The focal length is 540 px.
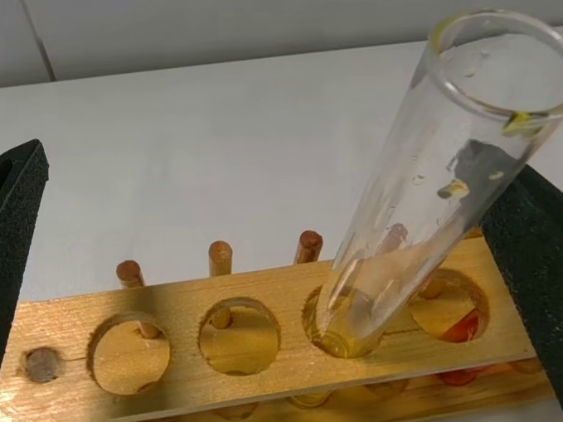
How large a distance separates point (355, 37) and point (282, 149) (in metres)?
0.102

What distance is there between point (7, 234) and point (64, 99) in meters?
0.237

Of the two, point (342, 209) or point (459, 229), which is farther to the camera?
point (342, 209)

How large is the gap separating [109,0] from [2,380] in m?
0.221

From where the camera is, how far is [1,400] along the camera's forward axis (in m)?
0.131

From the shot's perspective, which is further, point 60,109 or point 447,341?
point 60,109

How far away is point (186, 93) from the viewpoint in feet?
1.030

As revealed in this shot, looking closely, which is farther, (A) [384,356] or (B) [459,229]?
(A) [384,356]

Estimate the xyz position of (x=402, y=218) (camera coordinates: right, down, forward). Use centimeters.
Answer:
(1.9, 0.1, 9.0)

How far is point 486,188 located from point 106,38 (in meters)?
0.277

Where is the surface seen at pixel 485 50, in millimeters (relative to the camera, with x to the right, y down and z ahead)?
(26, -21, 72)

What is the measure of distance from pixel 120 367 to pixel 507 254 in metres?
0.156

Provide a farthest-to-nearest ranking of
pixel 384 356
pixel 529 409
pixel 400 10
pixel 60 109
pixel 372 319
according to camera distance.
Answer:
pixel 400 10 → pixel 60 109 → pixel 529 409 → pixel 384 356 → pixel 372 319

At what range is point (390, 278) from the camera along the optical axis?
108 millimetres

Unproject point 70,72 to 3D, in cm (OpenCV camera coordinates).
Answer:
(-13.2, -8.7, 31.6)

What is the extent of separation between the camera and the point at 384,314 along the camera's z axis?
0.123 metres

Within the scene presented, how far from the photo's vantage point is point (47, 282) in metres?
0.242

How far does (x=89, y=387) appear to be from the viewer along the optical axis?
135 millimetres

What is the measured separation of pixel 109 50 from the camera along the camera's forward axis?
30.9cm

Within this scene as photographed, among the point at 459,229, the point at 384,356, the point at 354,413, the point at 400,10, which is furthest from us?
the point at 400,10

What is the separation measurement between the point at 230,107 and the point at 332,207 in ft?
0.285

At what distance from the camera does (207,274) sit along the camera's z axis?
252 mm

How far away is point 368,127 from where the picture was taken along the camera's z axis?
311mm
